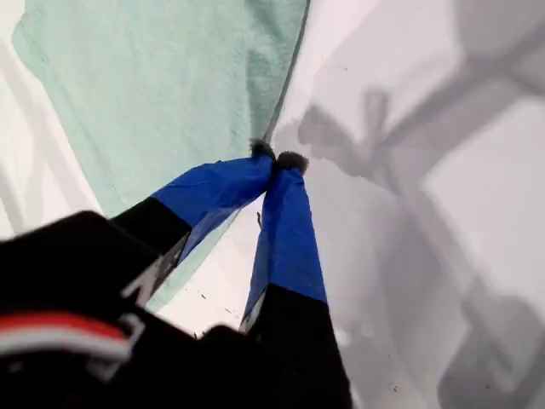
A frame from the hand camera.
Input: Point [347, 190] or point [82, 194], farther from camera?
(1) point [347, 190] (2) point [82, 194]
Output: 2
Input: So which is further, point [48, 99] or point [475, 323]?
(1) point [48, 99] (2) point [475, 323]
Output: 1
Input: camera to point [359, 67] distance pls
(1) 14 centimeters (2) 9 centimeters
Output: 1
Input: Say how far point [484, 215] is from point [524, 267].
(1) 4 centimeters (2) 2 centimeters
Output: 2
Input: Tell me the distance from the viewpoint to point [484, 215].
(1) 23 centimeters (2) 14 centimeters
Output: 2
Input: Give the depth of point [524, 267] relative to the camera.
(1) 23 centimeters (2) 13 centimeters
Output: 2
